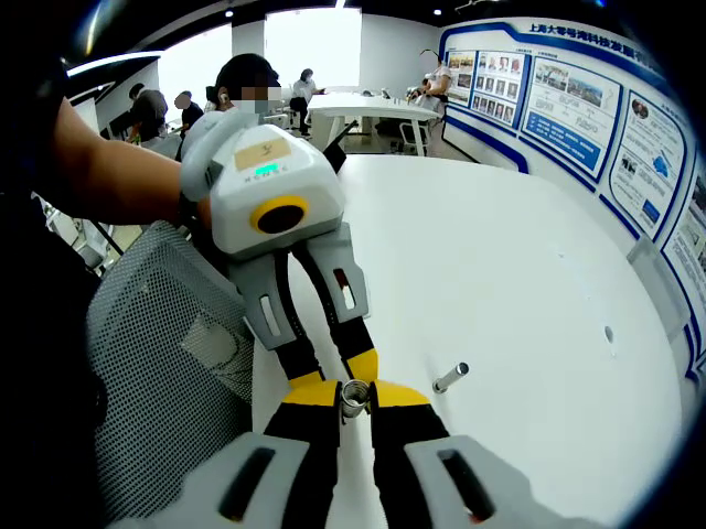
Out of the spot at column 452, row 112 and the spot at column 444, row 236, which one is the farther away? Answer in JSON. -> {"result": "spot at column 452, row 112"}
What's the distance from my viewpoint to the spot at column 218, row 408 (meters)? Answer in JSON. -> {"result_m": 0.17}
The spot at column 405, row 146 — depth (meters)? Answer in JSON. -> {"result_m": 2.17}
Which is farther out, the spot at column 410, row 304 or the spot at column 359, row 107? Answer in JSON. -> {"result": "spot at column 359, row 107"}
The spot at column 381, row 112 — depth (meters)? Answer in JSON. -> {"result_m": 1.63}
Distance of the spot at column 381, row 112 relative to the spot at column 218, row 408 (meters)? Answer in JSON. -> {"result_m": 2.11}
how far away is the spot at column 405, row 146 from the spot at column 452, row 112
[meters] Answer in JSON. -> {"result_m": 1.90}
